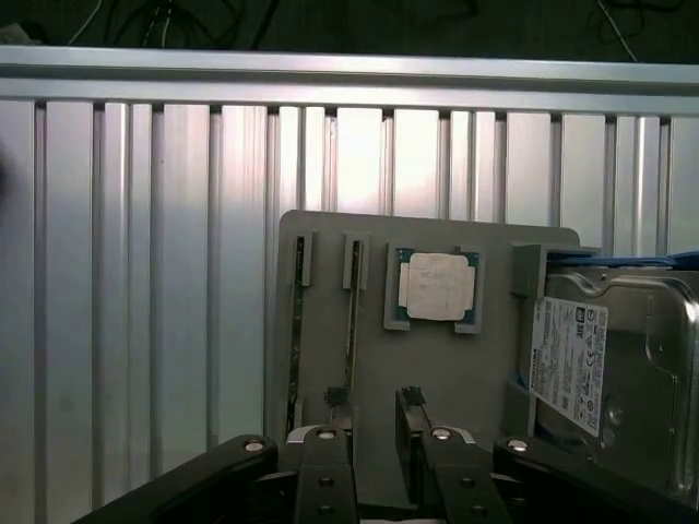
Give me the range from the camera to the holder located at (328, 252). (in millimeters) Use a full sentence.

The holder located at (328, 252) has a depth from the camera of 289 mm.

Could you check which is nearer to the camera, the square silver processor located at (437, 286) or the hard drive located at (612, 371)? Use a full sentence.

In this photo, of the square silver processor located at (437, 286) and the hard drive located at (612, 371), the one closer to the camera is the hard drive.

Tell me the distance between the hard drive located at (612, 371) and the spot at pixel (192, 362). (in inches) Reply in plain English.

Straight-line distance, the hard drive located at (612, 371) to the spot at pixel (192, 362): 9.8 in.

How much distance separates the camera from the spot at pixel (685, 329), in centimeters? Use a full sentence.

The spot at pixel (685, 329) is at a depth of 15.5 cm.

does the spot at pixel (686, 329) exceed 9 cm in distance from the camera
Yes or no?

Yes.

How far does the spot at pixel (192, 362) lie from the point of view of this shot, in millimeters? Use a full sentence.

From the lens, the spot at pixel (192, 362) is about 294 mm away.

